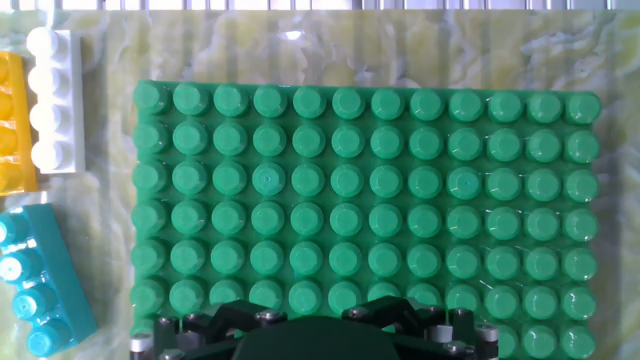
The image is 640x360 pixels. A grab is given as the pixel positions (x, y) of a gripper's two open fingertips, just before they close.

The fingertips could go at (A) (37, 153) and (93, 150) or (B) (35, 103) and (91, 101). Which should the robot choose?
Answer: B

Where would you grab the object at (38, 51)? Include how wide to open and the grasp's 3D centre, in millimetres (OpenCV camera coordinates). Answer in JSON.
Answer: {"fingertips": [[26, 77], [101, 117]], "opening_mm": 77, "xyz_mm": [-235, -72, 412]}

